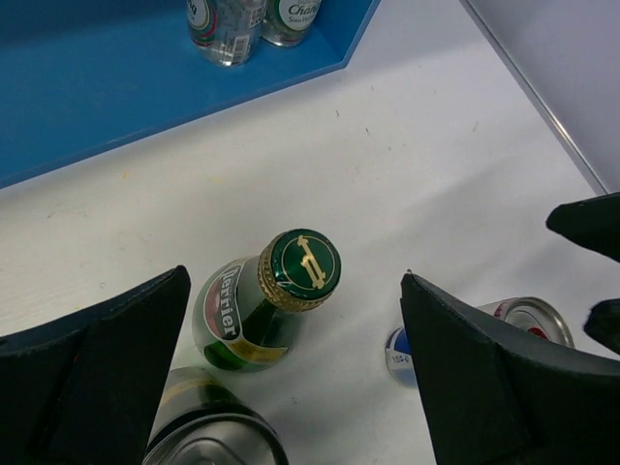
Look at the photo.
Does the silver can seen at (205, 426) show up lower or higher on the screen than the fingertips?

lower

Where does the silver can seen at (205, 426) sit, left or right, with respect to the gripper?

left

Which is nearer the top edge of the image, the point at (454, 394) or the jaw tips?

the jaw tips

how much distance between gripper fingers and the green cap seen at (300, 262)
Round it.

approximately 3 centimeters

